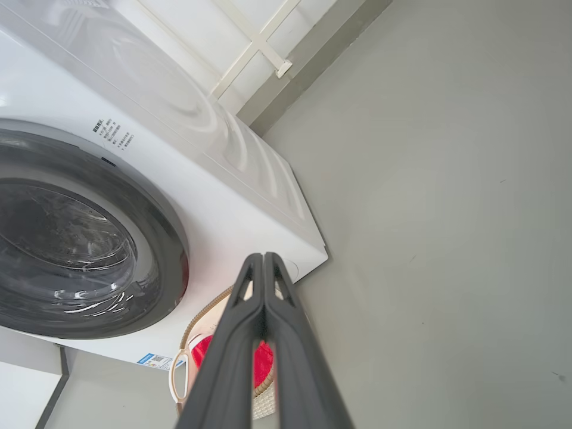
[request] Give me the range from the camera to the surface at (470,270). Tell me briefly.
[reply] Close to 17.4 inches.
[request] How far into the scene is the surface at (9,341), counting from the camera? Tell me briefly.
[reply] Roughly 52.9 inches from the viewpoint.
[request] If you measured straight from the surface at (258,114) to the surface at (62,223) with a ruler, what would you get? Tell me briefly.
[reply] Somewhere around 32.7 inches.
[request] What's the camera's distance to the surface at (516,276)? Answer in a sentence.
[reply] It's 15.8 inches away.
[request] What's the range from the camera to the surface at (258,114)? Answer in a sentence.
[reply] Its depth is about 45.1 inches.
[request] If I'm looking through this camera, how far away is the surface at (12,145)? Answer in a sentence.
[reply] Its depth is about 12.2 inches.
